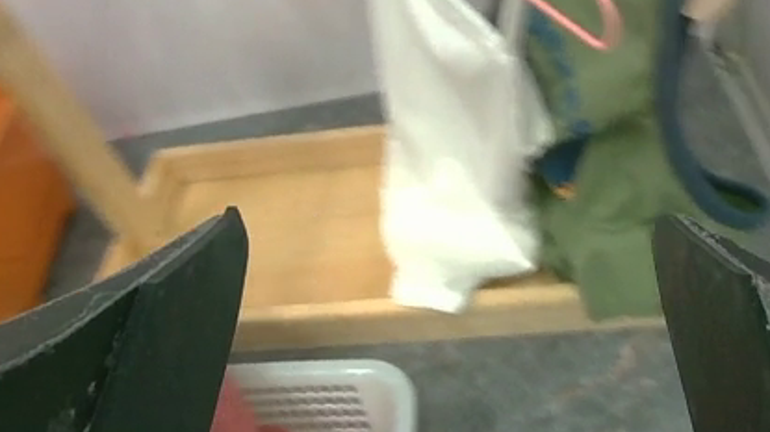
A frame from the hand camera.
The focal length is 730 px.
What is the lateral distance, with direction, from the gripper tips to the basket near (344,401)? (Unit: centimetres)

Left: 8.3 centimetres.

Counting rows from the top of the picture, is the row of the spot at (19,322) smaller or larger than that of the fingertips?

Larger.

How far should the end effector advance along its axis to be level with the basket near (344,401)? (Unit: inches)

Roughly 4.6 inches.

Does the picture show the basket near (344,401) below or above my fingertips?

Below.

